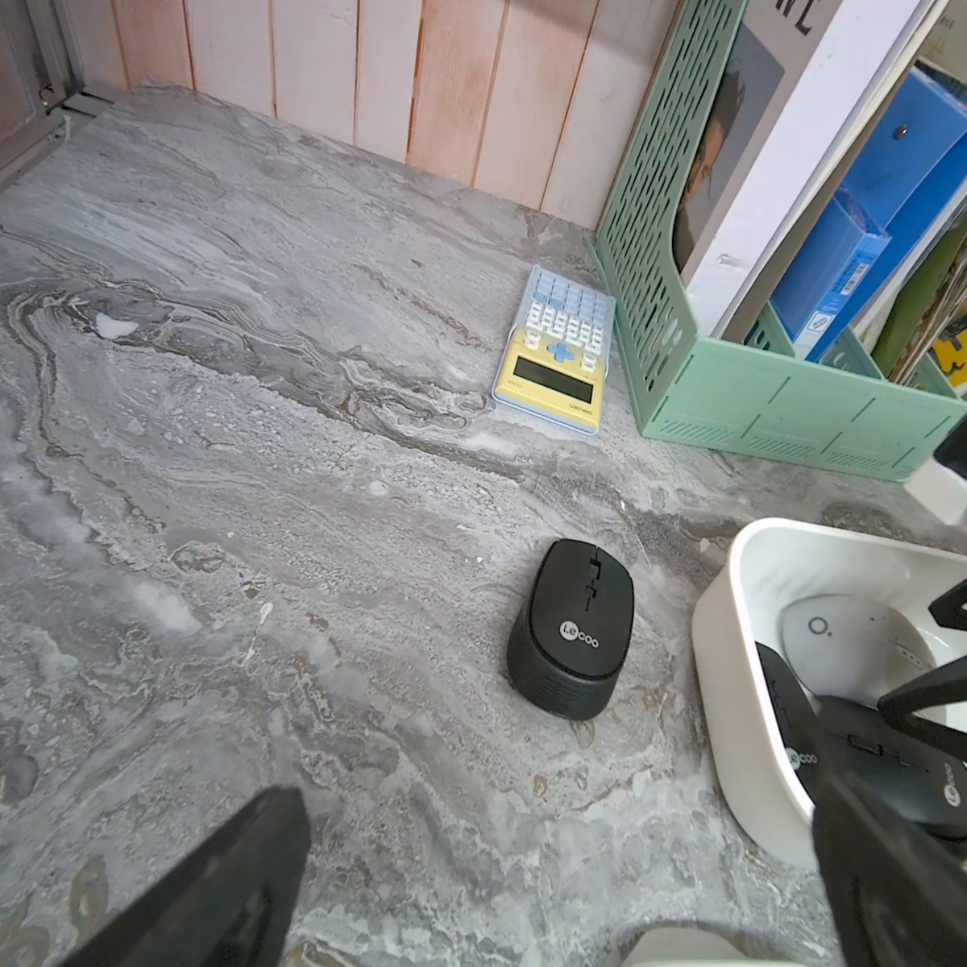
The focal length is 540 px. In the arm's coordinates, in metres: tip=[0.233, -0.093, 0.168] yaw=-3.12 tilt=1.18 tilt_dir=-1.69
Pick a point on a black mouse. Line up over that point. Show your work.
Black mouse: at (920, 780)
Going straight down, the gripper lands at: (433, 894)
Offset right in the image: about 0.231 m
Offset up in the image: about 0.046 m
Image right, in the arm's axes = (cos(yaw), sin(yaw)) = (cos(-3.12), sin(-3.12)) = (-1.000, -0.022)
Image up, in the arm's axes = (-sin(yaw), cos(yaw)) = (0.022, -1.000)
Move = offset right * image right + offset up * image up = 0.231 * (-1.000, -0.022) + 0.046 * (0.022, -1.000) = (-0.230, -0.051) m
Target = tip + move = (0.233, -0.093) + (-0.230, -0.051) = (0.003, -0.144) m
Distance to move = sqrt((-0.230)^2 + (-0.051)^2) = 0.236 m
Lined up already (within 0.02 m)? 0.236 >= 0.02, so no
